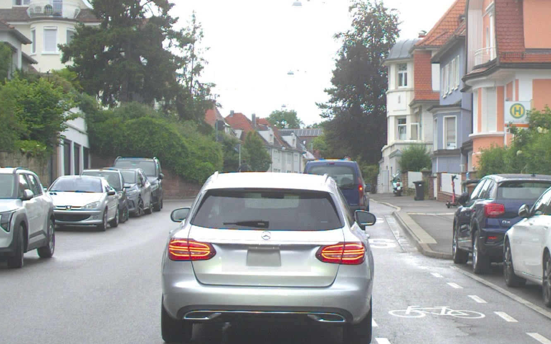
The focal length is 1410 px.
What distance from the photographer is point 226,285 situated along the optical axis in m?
10.8

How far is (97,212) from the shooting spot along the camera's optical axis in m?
34.8

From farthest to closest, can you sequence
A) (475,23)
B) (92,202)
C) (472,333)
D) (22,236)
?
(475,23) > (92,202) > (22,236) > (472,333)

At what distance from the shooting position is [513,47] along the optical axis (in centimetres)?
5472

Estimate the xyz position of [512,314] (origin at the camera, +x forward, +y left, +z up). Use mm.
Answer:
(15107, -2542, -1523)

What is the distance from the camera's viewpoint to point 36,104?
52919 mm

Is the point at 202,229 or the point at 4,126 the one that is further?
the point at 4,126

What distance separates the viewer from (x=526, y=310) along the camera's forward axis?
1570 cm

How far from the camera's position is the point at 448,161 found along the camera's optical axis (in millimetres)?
72171

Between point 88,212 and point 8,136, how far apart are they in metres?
11.5

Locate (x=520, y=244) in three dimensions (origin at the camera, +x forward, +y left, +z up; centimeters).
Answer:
(1824, -317, -94)

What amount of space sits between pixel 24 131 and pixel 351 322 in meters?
36.4

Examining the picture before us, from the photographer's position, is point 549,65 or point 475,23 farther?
point 475,23

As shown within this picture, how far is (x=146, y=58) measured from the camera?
240ft

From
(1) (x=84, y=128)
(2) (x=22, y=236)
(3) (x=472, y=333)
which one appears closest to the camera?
(3) (x=472, y=333)

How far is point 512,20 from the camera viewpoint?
181 feet

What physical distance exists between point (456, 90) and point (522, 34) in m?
22.1

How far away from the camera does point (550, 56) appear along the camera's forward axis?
54345mm

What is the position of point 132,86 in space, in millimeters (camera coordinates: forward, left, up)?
(77435, 7827, 4646)

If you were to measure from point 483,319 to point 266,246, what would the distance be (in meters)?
4.55

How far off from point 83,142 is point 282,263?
5087 cm

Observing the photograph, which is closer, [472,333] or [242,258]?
[242,258]

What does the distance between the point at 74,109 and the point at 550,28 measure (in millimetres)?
18549
